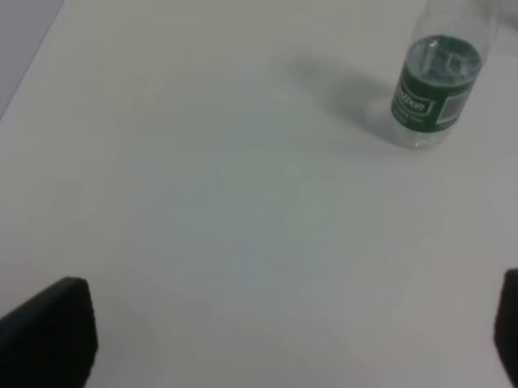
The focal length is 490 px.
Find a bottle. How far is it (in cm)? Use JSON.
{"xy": [454, 32], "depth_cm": 36.7}
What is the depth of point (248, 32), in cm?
56.3
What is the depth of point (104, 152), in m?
0.461
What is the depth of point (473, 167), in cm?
45.2
